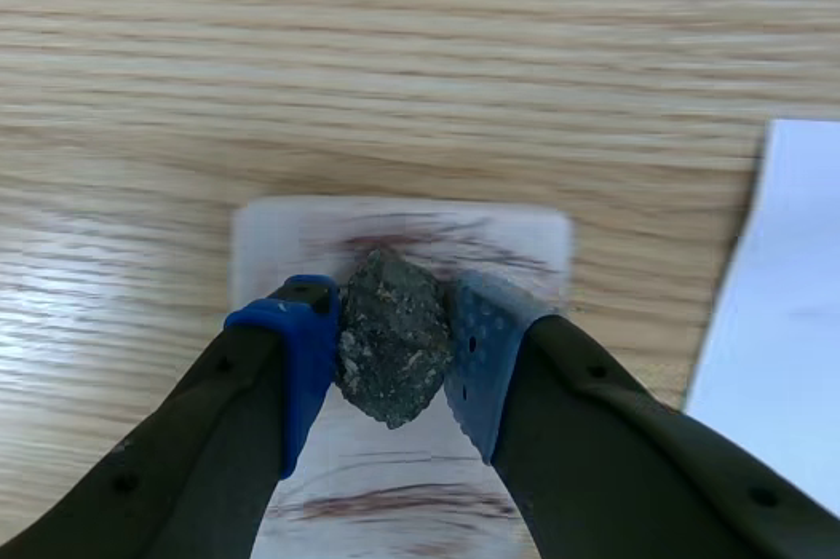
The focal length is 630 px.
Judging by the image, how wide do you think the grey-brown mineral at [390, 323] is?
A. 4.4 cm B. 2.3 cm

B

